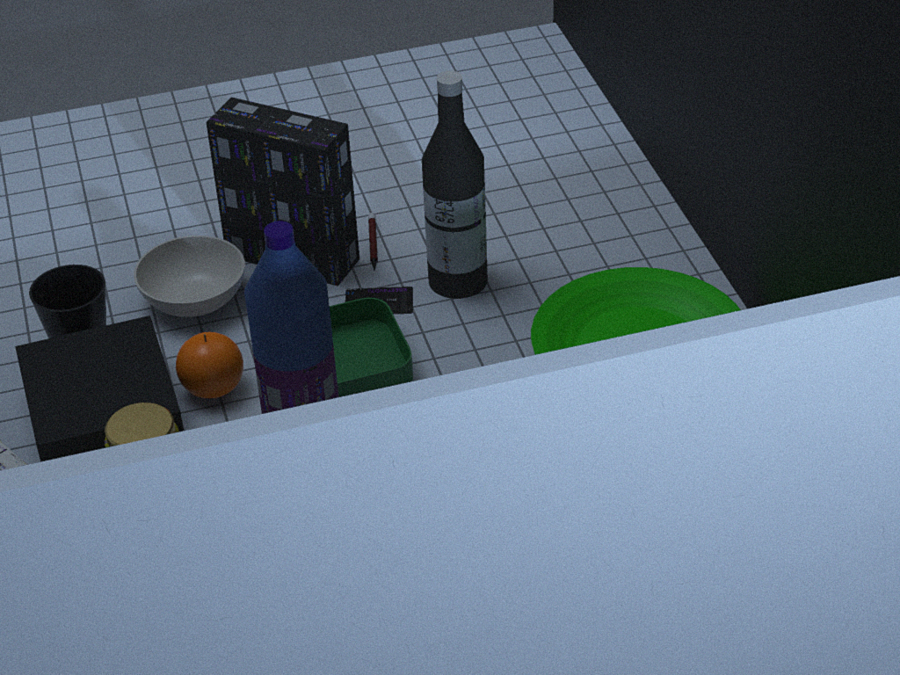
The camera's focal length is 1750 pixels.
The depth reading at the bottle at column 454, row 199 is 2.1m.
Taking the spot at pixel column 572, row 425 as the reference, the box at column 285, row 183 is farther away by 0.9m.
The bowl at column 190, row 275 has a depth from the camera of 2.3m.
